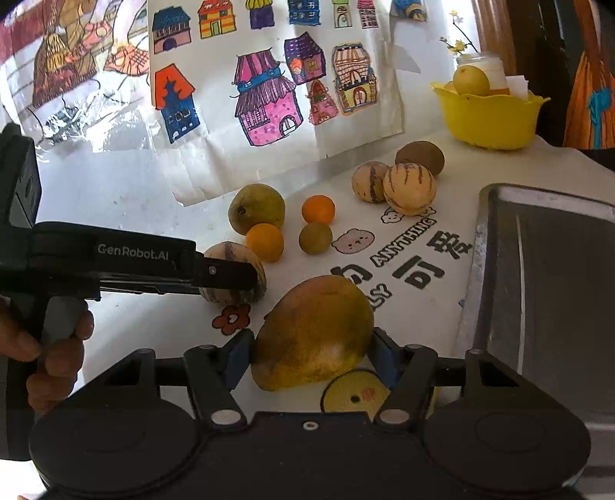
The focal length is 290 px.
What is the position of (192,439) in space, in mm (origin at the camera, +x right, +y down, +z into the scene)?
(-23, 35, 46)

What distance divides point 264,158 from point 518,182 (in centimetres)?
32.1

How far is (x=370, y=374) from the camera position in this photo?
154 mm

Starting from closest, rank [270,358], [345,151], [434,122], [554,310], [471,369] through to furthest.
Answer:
[471,369], [270,358], [554,310], [345,151], [434,122]

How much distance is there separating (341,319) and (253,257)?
4.22 inches

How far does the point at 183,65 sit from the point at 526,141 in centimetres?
49.6

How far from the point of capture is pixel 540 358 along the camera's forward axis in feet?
0.412

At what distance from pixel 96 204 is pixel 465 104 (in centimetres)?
49.7

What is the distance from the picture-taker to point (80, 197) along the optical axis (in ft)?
0.712

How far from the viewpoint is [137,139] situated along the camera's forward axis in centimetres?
23.2

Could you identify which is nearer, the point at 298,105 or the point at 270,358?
the point at 270,358

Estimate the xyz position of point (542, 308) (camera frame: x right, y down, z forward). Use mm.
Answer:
(162, 30, 151)

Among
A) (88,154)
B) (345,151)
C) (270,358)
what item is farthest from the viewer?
(345,151)

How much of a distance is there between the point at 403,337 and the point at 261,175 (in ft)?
0.768

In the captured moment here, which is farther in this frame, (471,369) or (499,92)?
(499,92)

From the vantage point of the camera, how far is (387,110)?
1.287 feet

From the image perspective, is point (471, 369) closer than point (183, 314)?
Yes

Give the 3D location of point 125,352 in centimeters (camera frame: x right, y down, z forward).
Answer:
(-15.6, 7.3, 20.0)

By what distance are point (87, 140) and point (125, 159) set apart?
4.9cm

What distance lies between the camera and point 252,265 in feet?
0.624

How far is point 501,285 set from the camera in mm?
175

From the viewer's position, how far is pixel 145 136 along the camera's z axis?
23.4 cm

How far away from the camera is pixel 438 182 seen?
0.323 meters
